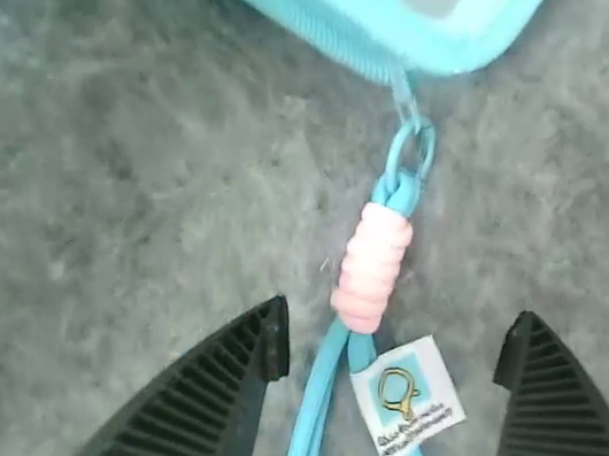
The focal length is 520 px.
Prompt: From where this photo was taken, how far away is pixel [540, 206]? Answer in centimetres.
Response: ~14.6 centimetres

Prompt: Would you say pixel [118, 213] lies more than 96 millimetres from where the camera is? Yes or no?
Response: yes

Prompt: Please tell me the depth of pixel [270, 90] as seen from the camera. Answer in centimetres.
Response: ~14.2 centimetres

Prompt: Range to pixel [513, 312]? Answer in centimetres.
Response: ~15.0 centimetres

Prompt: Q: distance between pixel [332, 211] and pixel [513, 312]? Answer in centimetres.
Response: ~6.1 centimetres

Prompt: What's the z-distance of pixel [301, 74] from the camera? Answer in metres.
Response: ~0.141 metres

